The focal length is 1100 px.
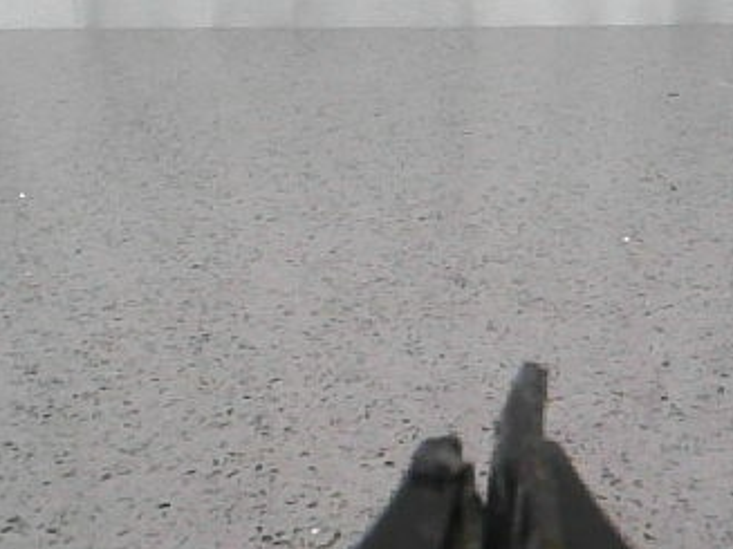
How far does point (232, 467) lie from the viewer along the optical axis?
0.930 feet

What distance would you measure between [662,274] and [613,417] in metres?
0.097

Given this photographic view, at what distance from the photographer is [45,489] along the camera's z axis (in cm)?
28.2

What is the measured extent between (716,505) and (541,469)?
0.544 ft

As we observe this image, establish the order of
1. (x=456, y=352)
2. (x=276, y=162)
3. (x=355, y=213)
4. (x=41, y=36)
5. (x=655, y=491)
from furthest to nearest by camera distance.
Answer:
(x=41, y=36), (x=276, y=162), (x=355, y=213), (x=456, y=352), (x=655, y=491)

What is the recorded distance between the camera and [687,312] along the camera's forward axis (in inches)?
13.55

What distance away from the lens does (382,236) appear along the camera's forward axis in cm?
42.1

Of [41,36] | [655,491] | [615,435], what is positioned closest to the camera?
[655,491]

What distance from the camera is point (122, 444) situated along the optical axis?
0.977ft

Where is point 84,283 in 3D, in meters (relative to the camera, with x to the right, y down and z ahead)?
(-0.097, 0.003, 0.399)

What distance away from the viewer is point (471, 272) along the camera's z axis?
385 millimetres

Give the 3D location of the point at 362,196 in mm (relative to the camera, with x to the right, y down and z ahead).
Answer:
(-2, -33, 464)

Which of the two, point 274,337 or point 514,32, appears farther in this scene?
point 514,32

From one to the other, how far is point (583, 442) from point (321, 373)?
8.3cm

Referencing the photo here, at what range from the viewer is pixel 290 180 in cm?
48.7

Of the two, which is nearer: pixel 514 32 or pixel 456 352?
pixel 456 352

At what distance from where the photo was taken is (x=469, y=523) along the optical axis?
0.107m

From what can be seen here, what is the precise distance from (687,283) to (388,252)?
10.9cm

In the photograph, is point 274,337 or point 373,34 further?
point 373,34

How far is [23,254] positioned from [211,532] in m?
0.201

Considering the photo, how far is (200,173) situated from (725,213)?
0.756ft

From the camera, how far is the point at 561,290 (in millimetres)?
366

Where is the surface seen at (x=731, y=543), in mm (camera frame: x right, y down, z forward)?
(82, 60, 239)
